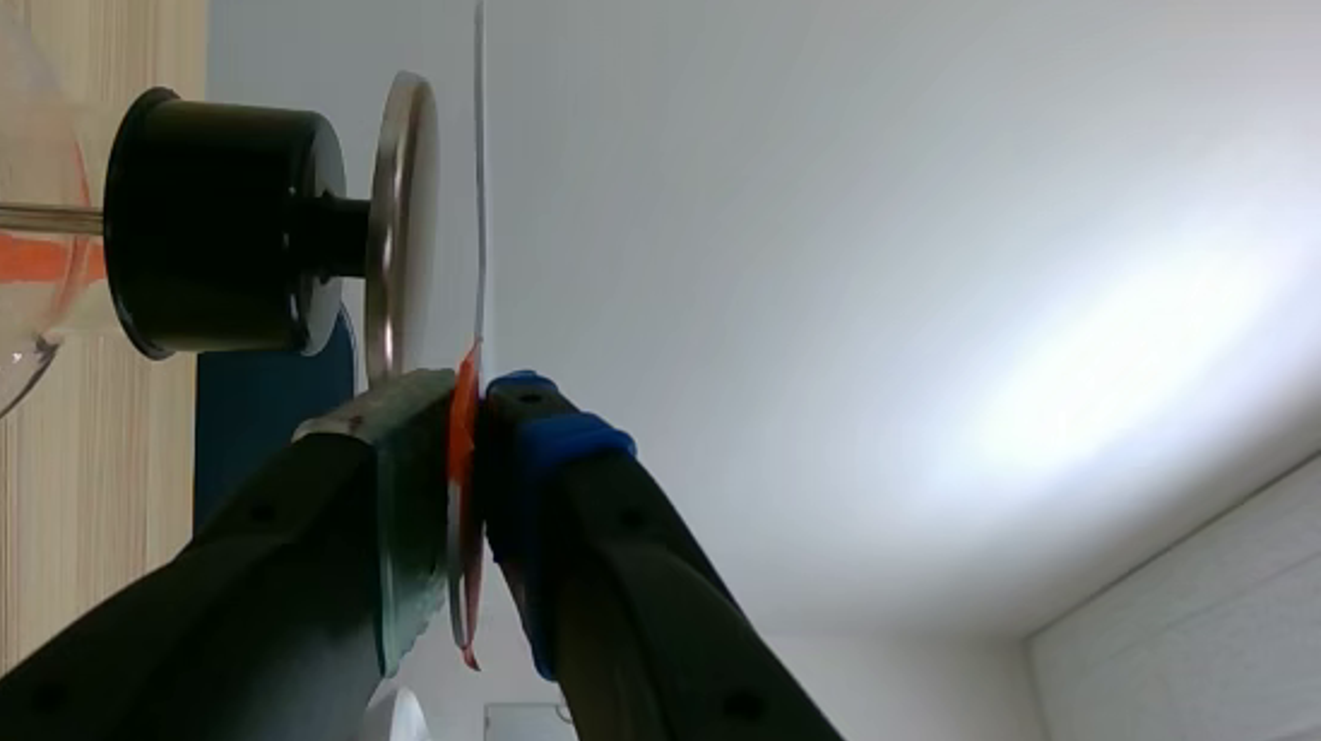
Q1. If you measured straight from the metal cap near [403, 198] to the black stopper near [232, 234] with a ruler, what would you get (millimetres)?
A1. The distance is about 23 millimetres.

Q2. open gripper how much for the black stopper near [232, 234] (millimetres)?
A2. The black stopper near [232, 234]: about 34 millimetres.

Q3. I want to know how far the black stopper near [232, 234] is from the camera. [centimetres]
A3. The depth is 12.4 centimetres.

